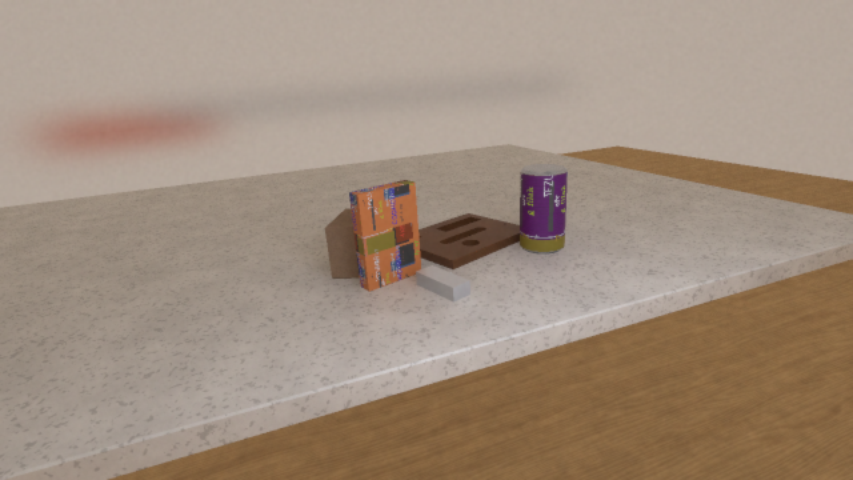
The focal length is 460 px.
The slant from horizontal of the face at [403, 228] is 90 deg.
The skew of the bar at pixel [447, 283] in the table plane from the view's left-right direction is 50 deg.
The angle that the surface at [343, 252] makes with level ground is 90 deg.
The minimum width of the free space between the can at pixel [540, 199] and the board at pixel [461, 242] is 0.3 inches.
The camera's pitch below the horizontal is 20 deg.
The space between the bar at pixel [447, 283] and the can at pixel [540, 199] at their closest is 6.1 inches.
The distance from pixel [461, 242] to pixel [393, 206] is 6.3 inches.
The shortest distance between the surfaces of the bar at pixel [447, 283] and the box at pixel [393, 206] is 1.0 inches.
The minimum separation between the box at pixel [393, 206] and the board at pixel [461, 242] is 1.3 inches.
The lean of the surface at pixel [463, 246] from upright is 86 deg.
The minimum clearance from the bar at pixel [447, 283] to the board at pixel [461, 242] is 1.5 inches.
